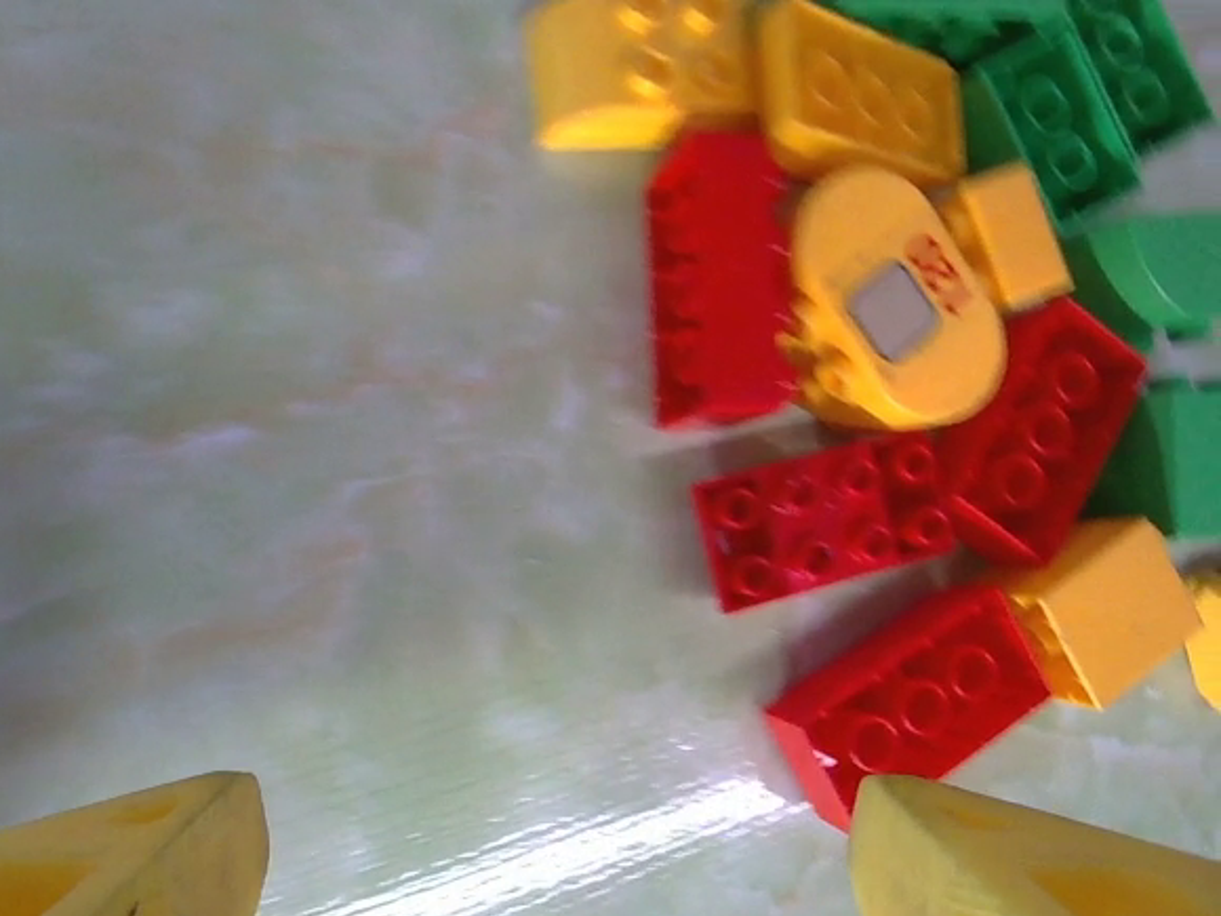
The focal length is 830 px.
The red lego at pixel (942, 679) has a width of 3.6 centimeters.
